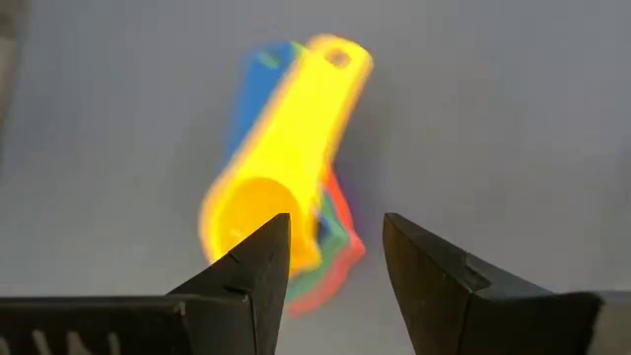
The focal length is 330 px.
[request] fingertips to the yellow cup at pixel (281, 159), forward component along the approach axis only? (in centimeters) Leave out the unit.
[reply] 3.9
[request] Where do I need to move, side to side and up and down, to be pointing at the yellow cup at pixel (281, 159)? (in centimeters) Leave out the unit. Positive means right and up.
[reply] -2.5, 1.4
